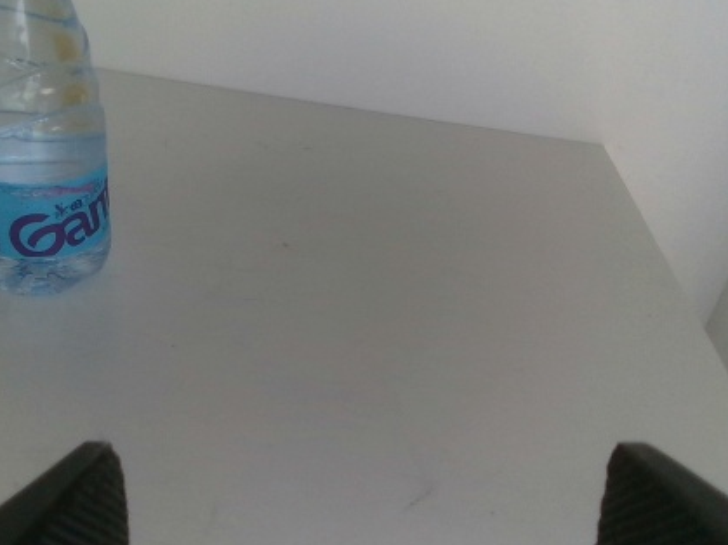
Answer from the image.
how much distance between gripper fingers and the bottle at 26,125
256 mm
